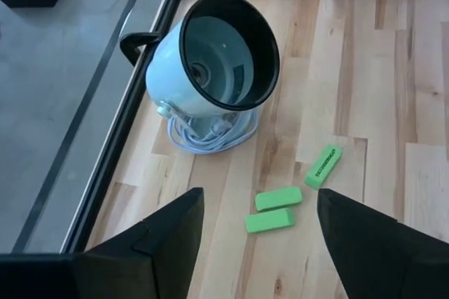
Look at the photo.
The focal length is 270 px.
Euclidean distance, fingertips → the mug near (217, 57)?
27.9 centimeters
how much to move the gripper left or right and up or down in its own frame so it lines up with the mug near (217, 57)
3.6 centimeters to the left, then 5.1 centimeters up
